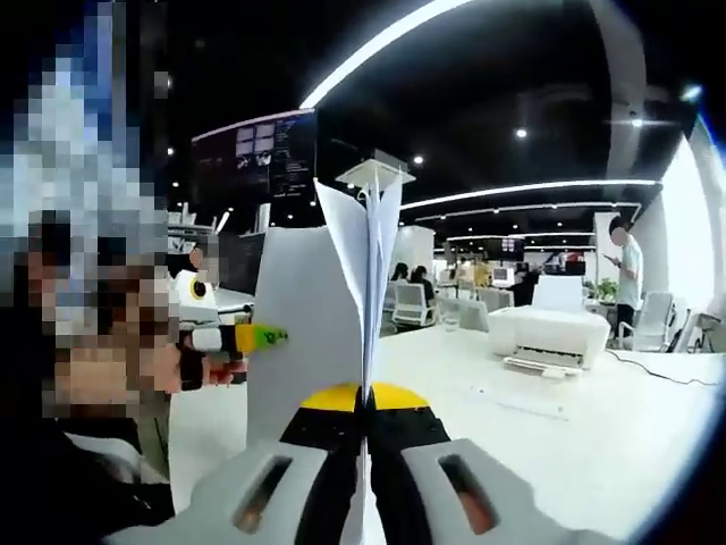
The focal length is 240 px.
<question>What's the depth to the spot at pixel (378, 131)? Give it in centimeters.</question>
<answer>271.0 centimeters</answer>
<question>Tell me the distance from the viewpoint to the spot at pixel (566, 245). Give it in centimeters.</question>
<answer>442.7 centimeters</answer>
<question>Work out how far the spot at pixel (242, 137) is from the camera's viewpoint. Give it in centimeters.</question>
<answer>72.1 centimeters</answer>
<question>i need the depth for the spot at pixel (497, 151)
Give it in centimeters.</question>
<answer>268.7 centimeters</answer>
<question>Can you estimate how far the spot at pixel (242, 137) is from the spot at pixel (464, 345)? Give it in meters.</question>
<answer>1.163 meters</answer>
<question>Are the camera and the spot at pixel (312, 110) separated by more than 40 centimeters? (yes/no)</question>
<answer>yes</answer>
